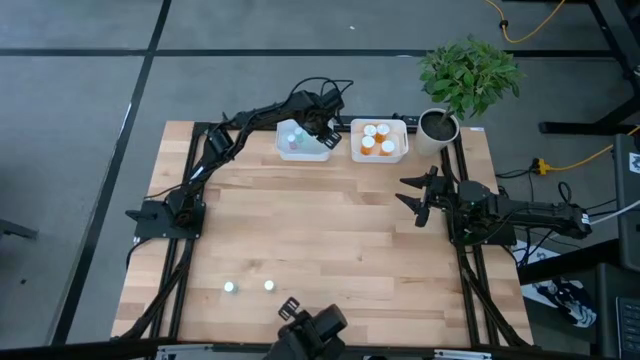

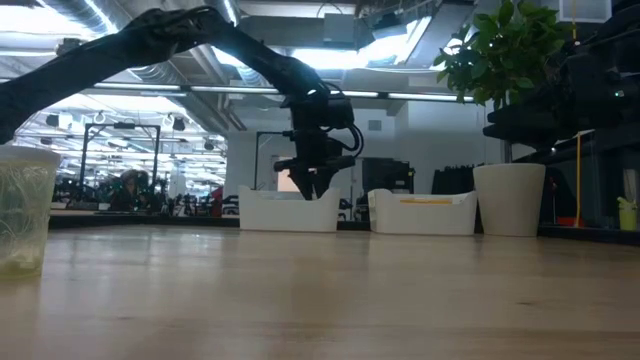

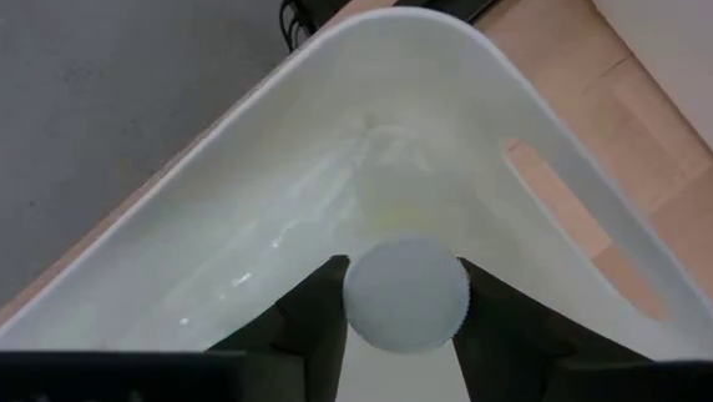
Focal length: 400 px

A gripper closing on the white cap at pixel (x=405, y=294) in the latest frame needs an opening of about 2.6 cm.
